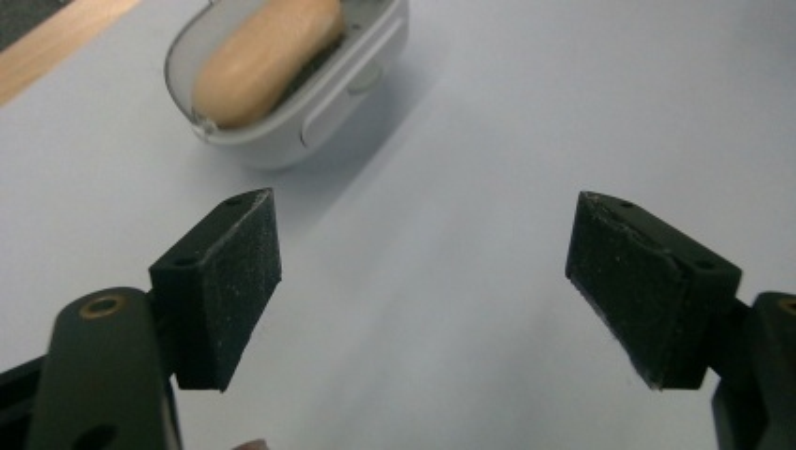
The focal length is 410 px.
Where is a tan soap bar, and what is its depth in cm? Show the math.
Location: (291, 29)
Edges: (240, 28), (290, 79)
Apparent size = √((290 − 240)² + (79 − 28)²) = 71 px
Physical size ≈ 3.4 cm
Depth = focal length × physical size / apparent size = 410 × 3.4 / 71 = 19.6 cm
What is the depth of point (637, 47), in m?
0.261
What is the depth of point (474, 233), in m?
0.223
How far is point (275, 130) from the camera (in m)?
0.179
